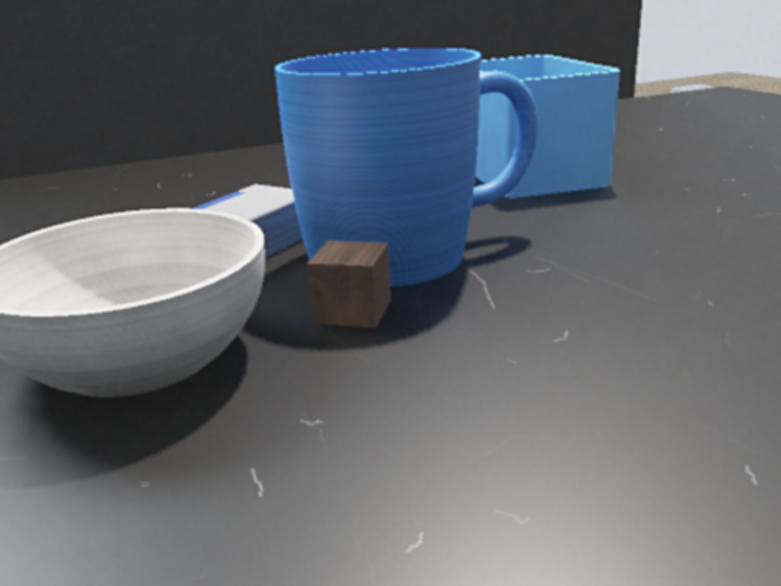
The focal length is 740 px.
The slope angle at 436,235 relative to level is 81°.
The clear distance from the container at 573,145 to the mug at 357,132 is 5 centimeters.
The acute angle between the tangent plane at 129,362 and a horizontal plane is 66°.
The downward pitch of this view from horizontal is 23°.
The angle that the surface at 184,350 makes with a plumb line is 27°.
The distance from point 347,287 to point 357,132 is 6 centimeters.
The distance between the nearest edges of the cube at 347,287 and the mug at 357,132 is 1 centimeter.
